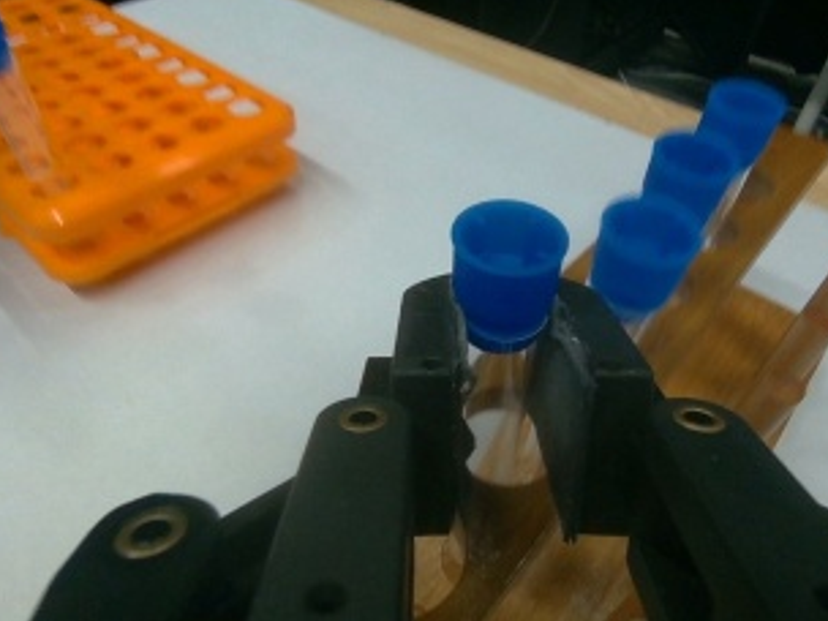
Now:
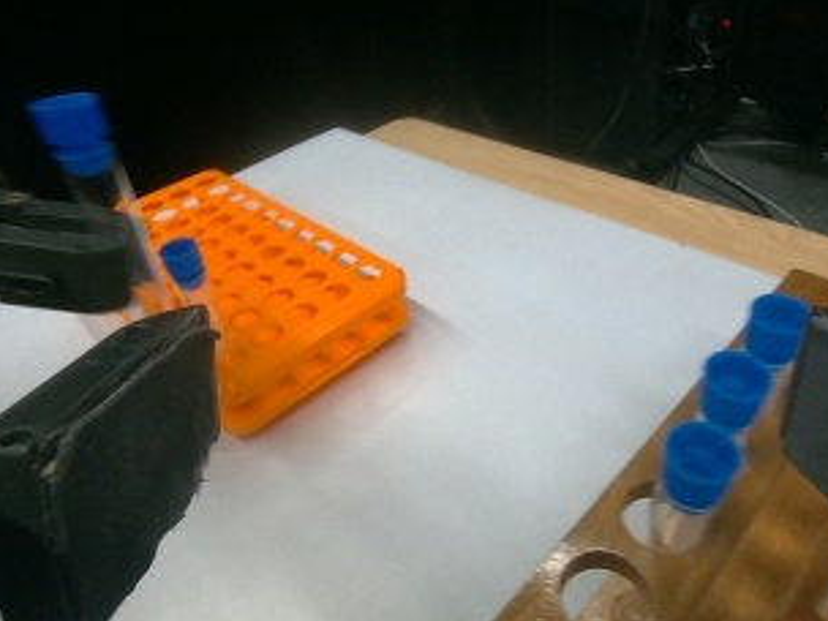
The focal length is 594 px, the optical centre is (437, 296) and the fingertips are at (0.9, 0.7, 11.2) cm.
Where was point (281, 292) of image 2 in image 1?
[134, 122]
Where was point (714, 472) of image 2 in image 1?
[669, 251]
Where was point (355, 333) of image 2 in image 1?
[226, 176]
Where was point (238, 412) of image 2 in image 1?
[70, 255]
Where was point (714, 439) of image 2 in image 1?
[667, 218]
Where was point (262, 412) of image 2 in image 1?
[104, 259]
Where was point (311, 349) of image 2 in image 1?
[167, 186]
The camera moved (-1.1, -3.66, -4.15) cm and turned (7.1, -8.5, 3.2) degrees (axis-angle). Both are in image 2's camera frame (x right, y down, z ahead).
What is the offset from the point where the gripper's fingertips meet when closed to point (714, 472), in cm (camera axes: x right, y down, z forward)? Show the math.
Match in image 1: (669, 251)
Lens distortion: small
Without the rotation = (669, 251) rotated by (-7.1, 8.5, -3.2) degrees = (776, 308)
Parallax in y = 308 - 472 = -164 px
Pixels from centre = 308 - 296 = 12 px
Depth = (focal length × move down - pixels from centre × move ahead) / parallax = (594 × (-3.66) - 12 × (-4.15)) / (-164) = (-2174.04 - (-49.8)) / (-164) = -2124.24 / (-164) = 13.0 cm
Right of the camera = (x - centre x) × depth / focal length = (714 - 437) × 13.0 / 594 = 6.1 cm
Down from the camera = (y - centre y) × depth / focal length = (472 - 296) × 13.0 / 594 = 3.9 cm
From the fingertips = (right, down, depth) - fingertips = (6.1, 3.9, 13.0) - (0.9, 0.7, 11.2) = (5.2, 3.2, 1.8) cm
If I closed now, would that point be between the fingertips? no
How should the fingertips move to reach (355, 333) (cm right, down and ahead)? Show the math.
Match in image 1: (226, 176)
Lens distortion: small
Without the rotation = (226, 176) rotated by (-7.1, 8.5, -3.2) degrees = (319, 263)
Parallax in y = 263 - 333 = -70 px
Pixels from centre = 263 - 296 = -33 px
Depth = (focal length × move down - pixels from centre × move ahead) / parallax = (594 × (-3.66) - (-33) × (-4.15)) / (-70) = (-2174.04 - 136.95) / (-70) = -2310.99 / (-70) = 33.0 cm
Right of the camera = (x - centre x) × depth / focal length = (355 - 437) × 33.0 / 594 = -4.6 cm
Down from the camera = (y - centre y) × depth / focal length = (333 - 296) × 33.0 / 594 = 2.1 cm
From the fingertips = (right, down, depth) - fingertips = (-4.6, 2.1, 33.0) - (0.9, 0.7, 11.2) = (-5.5, 1.4, 21.8) cm
If I closed now, would that point be between the fingertips? no
